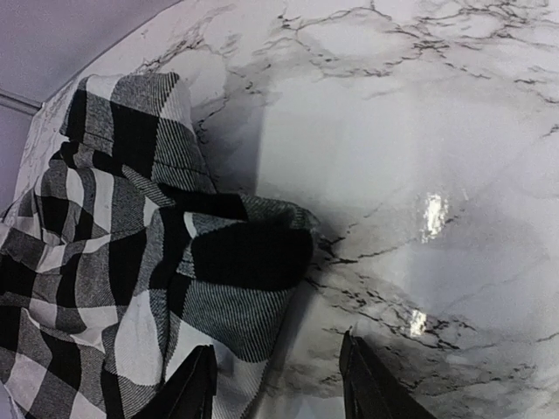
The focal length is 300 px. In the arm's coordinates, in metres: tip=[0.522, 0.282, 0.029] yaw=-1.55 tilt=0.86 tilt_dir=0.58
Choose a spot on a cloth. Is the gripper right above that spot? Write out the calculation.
Cloth: at (120, 222)
Spot straight below the gripper: (277, 358)
Offset right in the image ≈ -0.110 m
Offset up in the image ≈ 0.060 m
Image right, in the arm's axes = (cos(yaw), sin(yaw)) = (cos(-1.55), sin(-1.55)) = (0.021, -1.000)
Image up, in the arm's axes = (-sin(yaw), cos(yaw)) = (1.000, 0.021)
Move = offset right × image right + offset up × image up = -0.110 × (0.021, -1.000) + 0.060 × (1.000, 0.021) = (0.058, 0.111) m
Goal = tip + move = (0.522, 0.282) + (0.058, 0.111) = (0.580, 0.393) m
Distance to move = √(0.058² + 0.111²) = 0.125 m
Lined up (within 0.02 m)? 0.125 ≥ 0.02, so no
